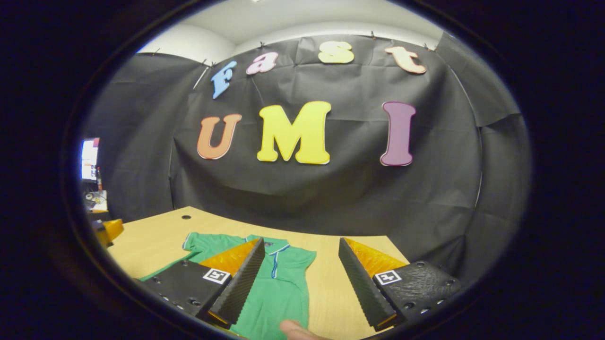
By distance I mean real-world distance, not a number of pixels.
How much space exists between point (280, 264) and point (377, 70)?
1002 mm

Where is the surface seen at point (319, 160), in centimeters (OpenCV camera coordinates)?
(6.1, -6.6, 61.3)

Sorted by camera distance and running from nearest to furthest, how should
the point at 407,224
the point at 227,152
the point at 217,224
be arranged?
the point at 407,224, the point at 217,224, the point at 227,152

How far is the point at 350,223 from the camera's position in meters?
0.62

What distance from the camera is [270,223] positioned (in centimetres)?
71.2

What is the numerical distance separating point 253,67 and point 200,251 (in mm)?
1118

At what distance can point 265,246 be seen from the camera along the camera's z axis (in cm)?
47.4

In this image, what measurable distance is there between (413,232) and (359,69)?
35.54 inches

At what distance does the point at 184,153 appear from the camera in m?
0.73

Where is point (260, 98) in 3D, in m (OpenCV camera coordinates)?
(-0.231, -0.456, 0.676)

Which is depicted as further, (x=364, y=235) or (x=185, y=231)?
(x=364, y=235)

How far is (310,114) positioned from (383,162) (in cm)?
38.3

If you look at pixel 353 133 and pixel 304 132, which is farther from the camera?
pixel 304 132

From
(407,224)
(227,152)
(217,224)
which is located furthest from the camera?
(227,152)

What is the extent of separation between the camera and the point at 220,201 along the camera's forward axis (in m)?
0.74

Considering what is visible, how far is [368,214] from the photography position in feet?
1.97

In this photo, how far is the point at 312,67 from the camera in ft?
1.93

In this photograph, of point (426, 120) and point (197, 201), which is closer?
point (426, 120)

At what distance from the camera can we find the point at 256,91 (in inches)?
26.75

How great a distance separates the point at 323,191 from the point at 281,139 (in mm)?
319

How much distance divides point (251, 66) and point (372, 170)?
0.99 m

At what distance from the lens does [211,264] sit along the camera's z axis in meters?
0.07

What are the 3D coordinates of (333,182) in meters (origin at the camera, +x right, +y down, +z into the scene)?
(0.120, 0.039, 0.614)
